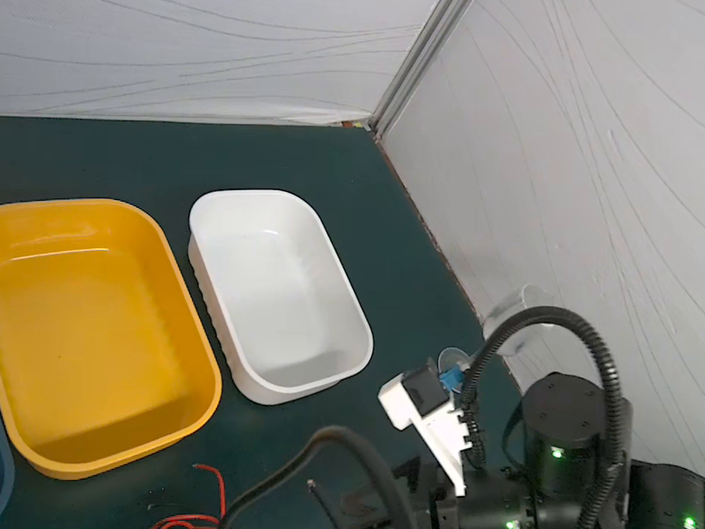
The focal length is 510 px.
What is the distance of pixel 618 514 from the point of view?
0.308 m

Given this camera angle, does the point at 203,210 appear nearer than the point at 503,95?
Yes

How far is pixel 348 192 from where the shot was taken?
833 millimetres

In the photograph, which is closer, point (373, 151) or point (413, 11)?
point (413, 11)

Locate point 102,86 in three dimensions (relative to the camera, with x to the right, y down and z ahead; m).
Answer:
(-0.301, -0.201, 0.691)

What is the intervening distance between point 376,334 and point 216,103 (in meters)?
0.393

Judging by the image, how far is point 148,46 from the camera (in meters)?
0.675

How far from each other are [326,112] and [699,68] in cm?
56.7

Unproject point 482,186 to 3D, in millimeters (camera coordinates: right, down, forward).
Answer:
(219, -120, 845)

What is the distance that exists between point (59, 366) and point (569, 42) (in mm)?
711

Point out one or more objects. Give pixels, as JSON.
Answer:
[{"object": "black cable", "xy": [279, 476]}]

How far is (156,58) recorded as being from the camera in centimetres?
69.1

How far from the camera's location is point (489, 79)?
810mm

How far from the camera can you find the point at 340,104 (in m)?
0.926

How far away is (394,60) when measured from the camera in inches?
35.26

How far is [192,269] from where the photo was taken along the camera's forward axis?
0.629 meters

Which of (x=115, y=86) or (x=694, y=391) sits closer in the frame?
(x=694, y=391)

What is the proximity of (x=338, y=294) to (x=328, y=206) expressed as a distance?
187 millimetres
